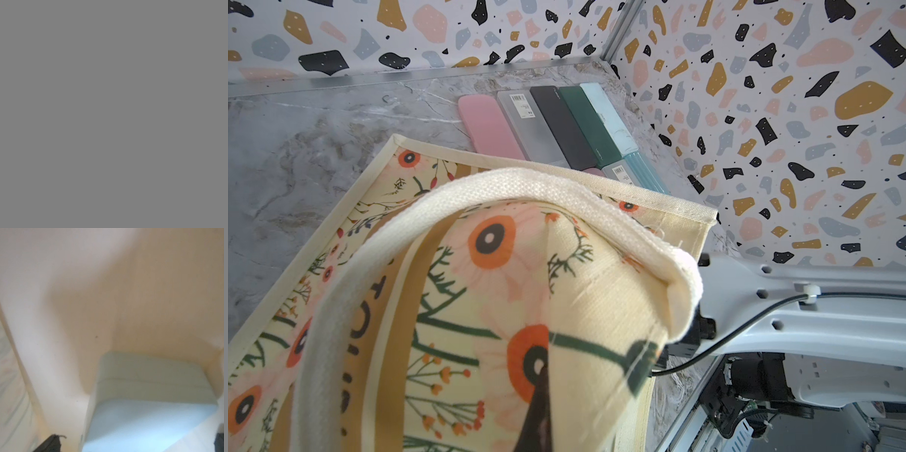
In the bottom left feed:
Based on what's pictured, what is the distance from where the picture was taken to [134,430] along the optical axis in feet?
0.314

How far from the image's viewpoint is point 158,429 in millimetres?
97

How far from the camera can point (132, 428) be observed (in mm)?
93

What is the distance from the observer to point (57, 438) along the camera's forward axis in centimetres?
9.6

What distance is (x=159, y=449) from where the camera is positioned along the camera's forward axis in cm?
12.1

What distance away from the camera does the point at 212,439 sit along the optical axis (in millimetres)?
89

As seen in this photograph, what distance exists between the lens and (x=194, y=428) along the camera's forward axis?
100mm

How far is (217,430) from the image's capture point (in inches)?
3.38
